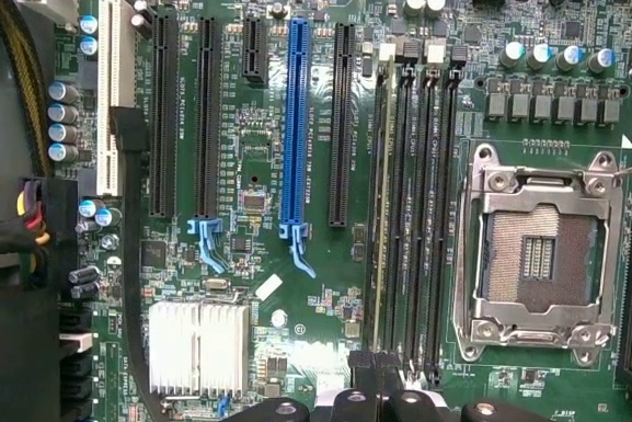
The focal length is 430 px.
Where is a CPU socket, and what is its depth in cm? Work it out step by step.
Position in the image: (539, 230)
Opposite edges: (532, 347), (542, 169)
Size in the image = sqrt((542 - 532)^2 + (347 - 169)^2) = 178 px
True size: about 8.3 cm
Depth = focal length * true size / size in the image = 430 * 8.3 / 178 = 20.1 cm
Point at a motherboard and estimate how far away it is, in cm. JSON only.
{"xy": [414, 192], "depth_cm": 20.2}
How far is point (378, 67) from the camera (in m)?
0.187
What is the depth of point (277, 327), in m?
0.206
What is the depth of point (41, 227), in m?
0.167
